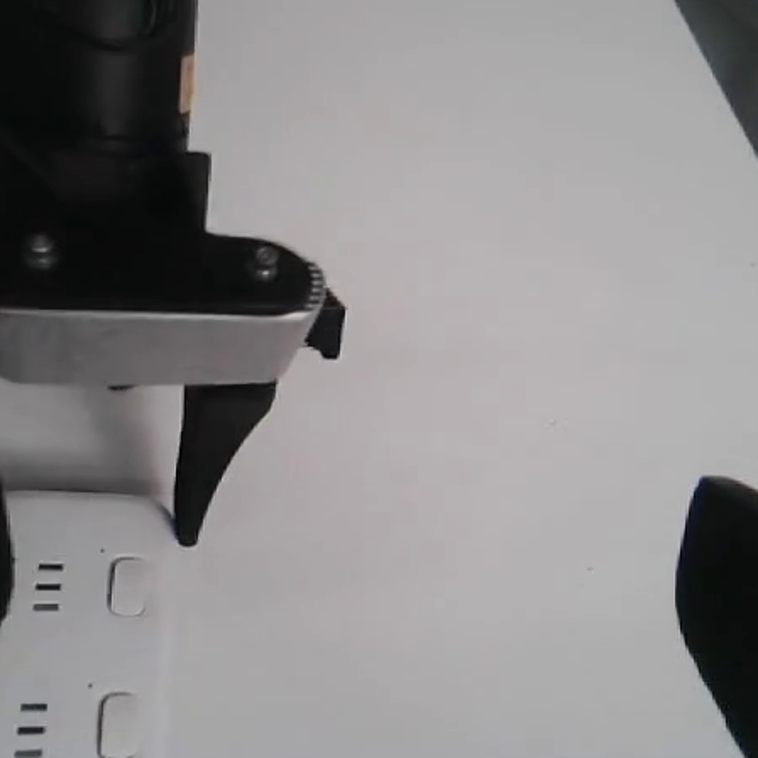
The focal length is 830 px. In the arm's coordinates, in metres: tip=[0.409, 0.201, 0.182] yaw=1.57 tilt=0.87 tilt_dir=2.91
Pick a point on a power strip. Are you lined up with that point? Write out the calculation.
Power strip: at (63, 708)
Where the gripper would land if lowered vertically: (179, 692)
Offset right in the picture ≈ -0.035 m
Offset up in the picture ≈ -0.006 m
Picture right, in the arm's axes = (cos(yaw), sin(yaw)) = (cos(1.57), sin(1.57)) = (0.001, 1.000)
Picture up, in the arm's axes = (-sin(yaw), cos(yaw)) = (-1.000, 0.001)
Move = offset right × picture right + offset up × picture up = -0.035 × (0.001, 1.000) + (-0.006) × (-1.000, 0.001) = (0.006, -0.035) m
Goal = tip + move = (0.409, 0.201) + (0.006, -0.035) = (0.415, 0.166) m
Distance to move = √(0.006² + (-0.035)²) = 0.036 m
Lined up (within 0.02 m)? 0.036 ≥ 0.02, so no
